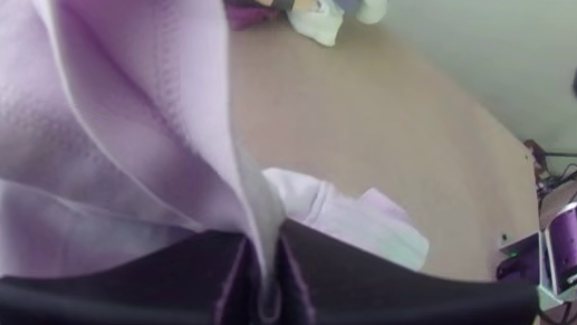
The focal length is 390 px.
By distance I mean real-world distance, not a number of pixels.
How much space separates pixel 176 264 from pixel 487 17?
5.581 feet

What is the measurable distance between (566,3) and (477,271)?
151.4 centimetres

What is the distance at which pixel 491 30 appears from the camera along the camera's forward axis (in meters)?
1.432

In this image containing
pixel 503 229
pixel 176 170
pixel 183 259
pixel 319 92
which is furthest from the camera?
pixel 503 229

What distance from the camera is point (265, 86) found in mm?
317

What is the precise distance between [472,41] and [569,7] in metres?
0.497

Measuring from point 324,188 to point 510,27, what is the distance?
164.2 cm

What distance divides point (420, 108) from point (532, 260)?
8.32 inches

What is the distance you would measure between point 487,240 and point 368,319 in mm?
398

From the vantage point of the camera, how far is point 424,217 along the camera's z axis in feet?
1.113

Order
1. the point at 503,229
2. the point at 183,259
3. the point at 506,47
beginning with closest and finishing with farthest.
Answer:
1. the point at 183,259
2. the point at 503,229
3. the point at 506,47

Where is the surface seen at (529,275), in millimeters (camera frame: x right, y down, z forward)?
(241, 117, 319)

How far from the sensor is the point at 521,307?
42 mm

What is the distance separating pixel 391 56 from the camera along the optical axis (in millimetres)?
442

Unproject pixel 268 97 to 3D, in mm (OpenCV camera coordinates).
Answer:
(-16, -53, 313)

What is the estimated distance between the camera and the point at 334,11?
0.361m

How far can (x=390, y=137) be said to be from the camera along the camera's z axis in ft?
1.202

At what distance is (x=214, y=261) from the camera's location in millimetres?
70

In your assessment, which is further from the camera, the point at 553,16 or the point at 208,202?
the point at 553,16

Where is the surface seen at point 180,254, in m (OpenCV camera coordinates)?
(-0.021, 0.019, 0.073)

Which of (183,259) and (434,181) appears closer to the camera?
(183,259)

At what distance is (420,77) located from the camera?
45.3 centimetres

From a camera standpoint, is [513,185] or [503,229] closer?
[503,229]
